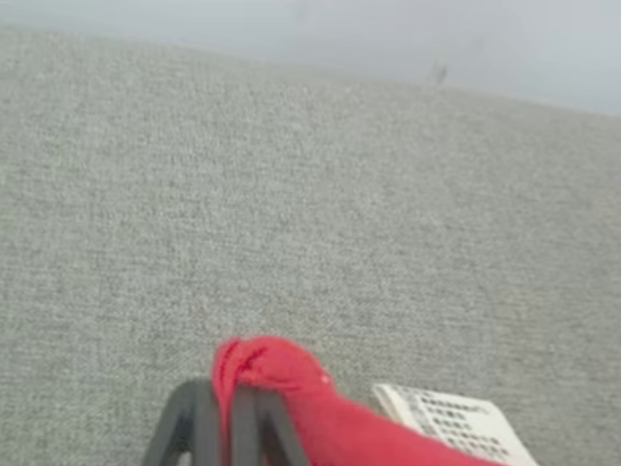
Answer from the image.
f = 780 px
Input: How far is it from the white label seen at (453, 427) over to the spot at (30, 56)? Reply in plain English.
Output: That's roughly 151 mm.
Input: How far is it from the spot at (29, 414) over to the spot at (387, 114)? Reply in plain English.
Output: That's roughly 159 mm.
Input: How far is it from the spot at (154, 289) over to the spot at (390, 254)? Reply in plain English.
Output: That's roughly 63 mm.
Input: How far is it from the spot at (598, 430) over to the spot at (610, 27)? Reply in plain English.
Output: That's roughly 338 mm.
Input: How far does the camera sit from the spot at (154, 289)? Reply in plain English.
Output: Close to 162 mm.
